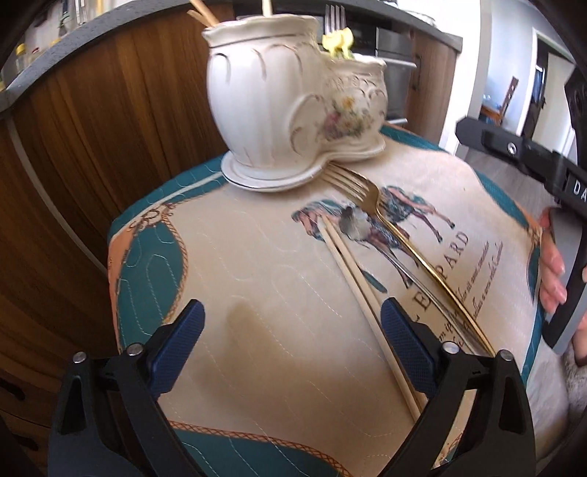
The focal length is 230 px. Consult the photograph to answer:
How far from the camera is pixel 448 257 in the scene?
150 millimetres

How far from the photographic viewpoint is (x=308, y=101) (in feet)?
0.44

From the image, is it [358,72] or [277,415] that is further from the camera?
[358,72]

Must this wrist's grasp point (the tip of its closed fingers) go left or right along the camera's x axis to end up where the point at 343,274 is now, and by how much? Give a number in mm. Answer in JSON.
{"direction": "right", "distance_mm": 36}

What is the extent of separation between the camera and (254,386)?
0.344 feet

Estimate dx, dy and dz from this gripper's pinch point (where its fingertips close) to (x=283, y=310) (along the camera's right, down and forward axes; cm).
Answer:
(-0.4, 0.8, 0.4)

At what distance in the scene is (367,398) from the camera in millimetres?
96

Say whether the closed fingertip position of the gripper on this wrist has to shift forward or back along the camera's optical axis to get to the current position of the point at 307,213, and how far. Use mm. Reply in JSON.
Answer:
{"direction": "forward", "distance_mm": 57}

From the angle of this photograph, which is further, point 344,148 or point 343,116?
point 344,148

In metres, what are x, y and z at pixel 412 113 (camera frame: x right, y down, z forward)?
(0.474, -0.494, 0.685)

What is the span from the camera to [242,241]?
0.17 meters

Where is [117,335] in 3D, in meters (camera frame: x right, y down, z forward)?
(-0.131, 0.071, 0.122)

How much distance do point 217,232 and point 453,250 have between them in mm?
198

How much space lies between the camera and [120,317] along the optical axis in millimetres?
127

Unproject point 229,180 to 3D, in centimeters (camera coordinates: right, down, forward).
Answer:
(-5.3, -5.3, 18.9)

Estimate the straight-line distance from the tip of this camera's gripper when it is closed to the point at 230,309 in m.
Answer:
0.04

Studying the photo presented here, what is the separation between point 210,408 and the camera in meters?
0.10

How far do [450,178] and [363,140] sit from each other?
0.413 ft

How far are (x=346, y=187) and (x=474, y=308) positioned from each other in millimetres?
155

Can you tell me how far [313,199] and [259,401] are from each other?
0.16 meters

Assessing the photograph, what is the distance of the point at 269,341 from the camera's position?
0.402 ft

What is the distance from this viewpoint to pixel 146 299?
136 millimetres

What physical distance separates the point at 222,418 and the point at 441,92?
1215 mm

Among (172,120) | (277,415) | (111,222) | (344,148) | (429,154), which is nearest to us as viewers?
(277,415)

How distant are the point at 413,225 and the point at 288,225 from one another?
10.8cm

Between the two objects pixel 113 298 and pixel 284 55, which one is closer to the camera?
pixel 284 55

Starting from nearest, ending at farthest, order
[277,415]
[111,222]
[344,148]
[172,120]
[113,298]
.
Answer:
[277,415] → [113,298] → [344,148] → [172,120] → [111,222]
